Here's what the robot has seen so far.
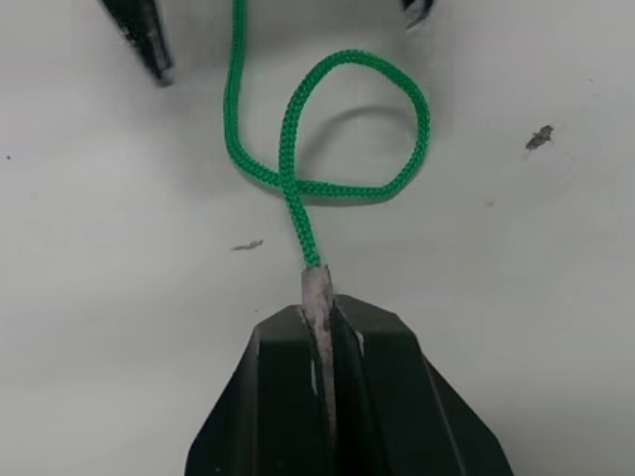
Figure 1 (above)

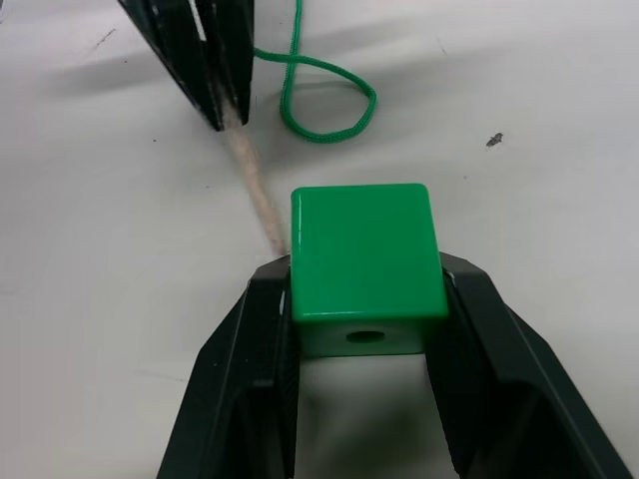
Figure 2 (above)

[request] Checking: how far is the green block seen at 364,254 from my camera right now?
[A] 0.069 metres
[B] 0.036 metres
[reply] [A] 0.069 metres
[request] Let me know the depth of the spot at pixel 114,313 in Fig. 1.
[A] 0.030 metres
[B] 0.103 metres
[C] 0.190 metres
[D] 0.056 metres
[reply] [B] 0.103 metres
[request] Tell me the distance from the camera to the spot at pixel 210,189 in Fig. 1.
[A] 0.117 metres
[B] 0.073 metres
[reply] [A] 0.117 metres
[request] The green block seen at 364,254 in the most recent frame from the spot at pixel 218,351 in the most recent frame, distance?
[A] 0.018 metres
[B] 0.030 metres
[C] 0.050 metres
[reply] [B] 0.030 metres
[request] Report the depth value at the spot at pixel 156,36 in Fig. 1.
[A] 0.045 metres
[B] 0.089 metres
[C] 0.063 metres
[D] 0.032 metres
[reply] [B] 0.089 metres
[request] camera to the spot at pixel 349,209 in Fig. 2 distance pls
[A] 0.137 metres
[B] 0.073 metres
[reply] [B] 0.073 metres
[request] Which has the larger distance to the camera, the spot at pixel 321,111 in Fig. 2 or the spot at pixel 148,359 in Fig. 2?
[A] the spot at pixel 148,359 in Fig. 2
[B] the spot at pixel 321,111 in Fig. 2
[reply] [B] the spot at pixel 321,111 in Fig. 2
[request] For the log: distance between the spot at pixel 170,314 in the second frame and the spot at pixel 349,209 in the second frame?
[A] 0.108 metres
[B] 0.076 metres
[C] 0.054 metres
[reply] [C] 0.054 metres
